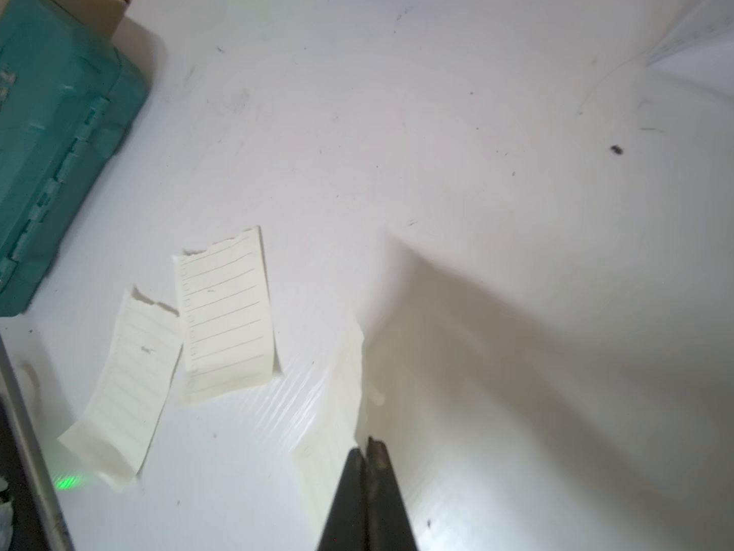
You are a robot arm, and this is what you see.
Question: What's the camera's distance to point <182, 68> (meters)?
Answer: 0.280 m.

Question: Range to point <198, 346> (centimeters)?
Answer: 21.8 cm.

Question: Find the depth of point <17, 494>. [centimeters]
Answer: 25.2 cm.

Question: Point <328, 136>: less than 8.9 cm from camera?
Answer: No.

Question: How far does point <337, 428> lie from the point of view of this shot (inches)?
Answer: 6.8 in.

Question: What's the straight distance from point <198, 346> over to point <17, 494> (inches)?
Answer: 7.5 in.

